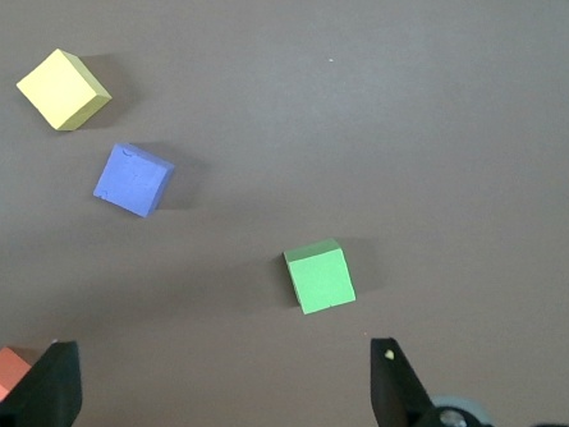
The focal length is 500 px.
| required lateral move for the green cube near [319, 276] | Right |
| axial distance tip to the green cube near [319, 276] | 0.355 metres |
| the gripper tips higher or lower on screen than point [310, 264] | Lower |
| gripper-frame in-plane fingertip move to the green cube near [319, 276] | Right 0.079 metres, then down 0.101 metres |
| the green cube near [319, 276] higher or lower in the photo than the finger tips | Higher |
